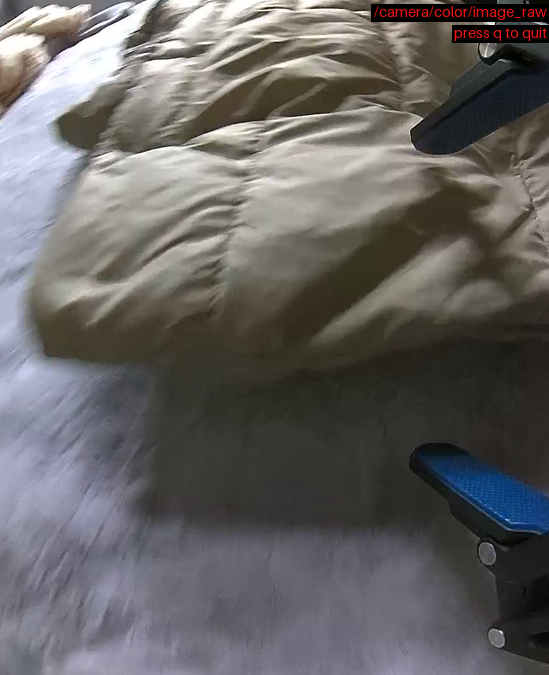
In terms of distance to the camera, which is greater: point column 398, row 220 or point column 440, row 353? Point column 440, row 353 sits farther back.
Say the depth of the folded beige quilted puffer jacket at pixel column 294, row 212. I'd say 11.0 cm.
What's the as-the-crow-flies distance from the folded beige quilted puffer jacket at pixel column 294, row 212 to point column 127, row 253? Just about 6.1 cm.
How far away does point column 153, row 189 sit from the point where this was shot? About 12.4 cm from the camera.
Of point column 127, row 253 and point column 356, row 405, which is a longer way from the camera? Point column 356, row 405 sits farther back.
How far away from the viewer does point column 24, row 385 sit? That's 18.3 cm.
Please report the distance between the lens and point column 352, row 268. 10.2 cm.
